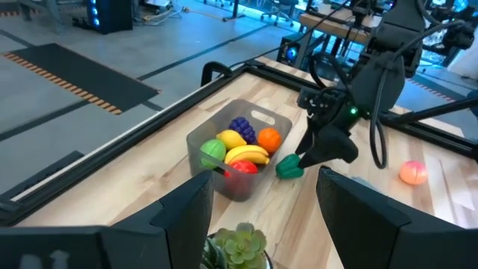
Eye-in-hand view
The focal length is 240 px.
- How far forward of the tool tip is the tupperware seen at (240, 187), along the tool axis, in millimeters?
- 242mm
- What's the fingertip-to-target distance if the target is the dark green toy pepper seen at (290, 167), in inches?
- 14.6in
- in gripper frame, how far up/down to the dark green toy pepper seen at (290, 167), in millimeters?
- Down: 161mm
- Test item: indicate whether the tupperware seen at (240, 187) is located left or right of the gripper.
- Left
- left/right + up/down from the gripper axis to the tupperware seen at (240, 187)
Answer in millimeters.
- Left: 12mm / down: 153mm
